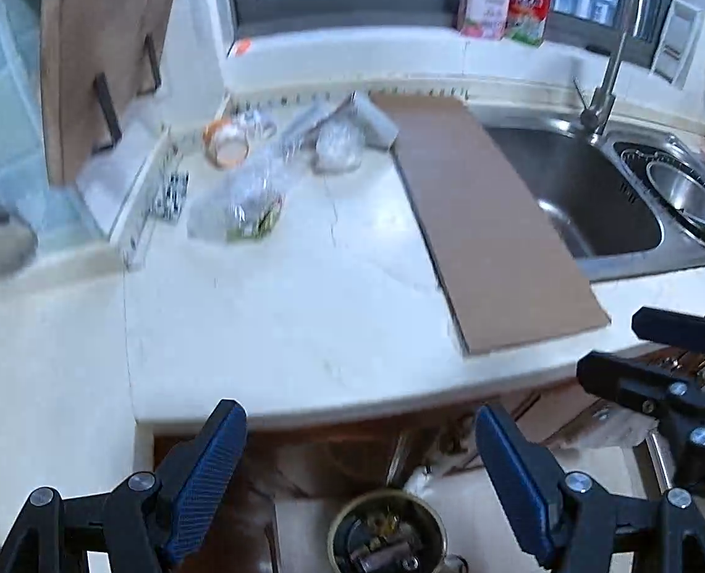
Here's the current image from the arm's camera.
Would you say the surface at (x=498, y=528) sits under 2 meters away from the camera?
Yes
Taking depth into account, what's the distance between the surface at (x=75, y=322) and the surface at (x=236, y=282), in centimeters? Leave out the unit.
21.1
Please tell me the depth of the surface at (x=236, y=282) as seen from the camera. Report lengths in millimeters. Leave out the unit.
383
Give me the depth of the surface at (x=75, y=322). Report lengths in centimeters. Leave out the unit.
36.1
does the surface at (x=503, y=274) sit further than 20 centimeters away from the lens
Yes
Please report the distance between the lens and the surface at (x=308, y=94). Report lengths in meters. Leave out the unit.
0.615
